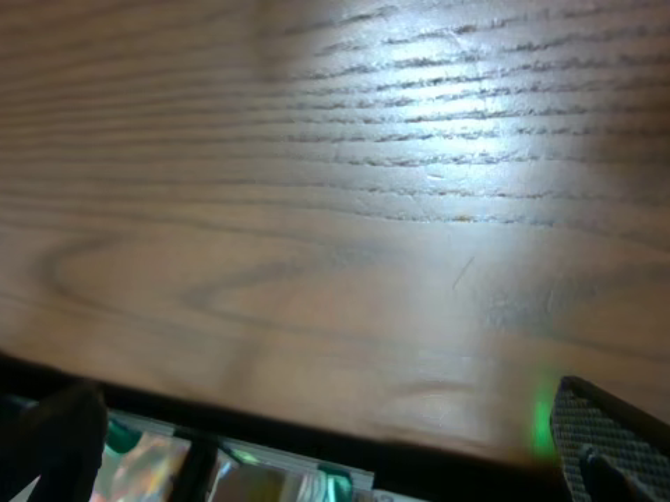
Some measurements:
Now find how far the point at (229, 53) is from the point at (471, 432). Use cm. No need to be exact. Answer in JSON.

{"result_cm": 22}

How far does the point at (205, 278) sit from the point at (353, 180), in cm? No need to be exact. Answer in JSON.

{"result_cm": 9}

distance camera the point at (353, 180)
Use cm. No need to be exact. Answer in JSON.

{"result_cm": 12}

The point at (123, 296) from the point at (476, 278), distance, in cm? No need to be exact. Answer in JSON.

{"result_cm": 18}

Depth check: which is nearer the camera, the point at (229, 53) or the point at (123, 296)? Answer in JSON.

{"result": "point at (229, 53)"}

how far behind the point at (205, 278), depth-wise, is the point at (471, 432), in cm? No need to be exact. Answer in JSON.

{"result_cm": 5}

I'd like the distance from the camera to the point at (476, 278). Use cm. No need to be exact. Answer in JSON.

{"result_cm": 14}

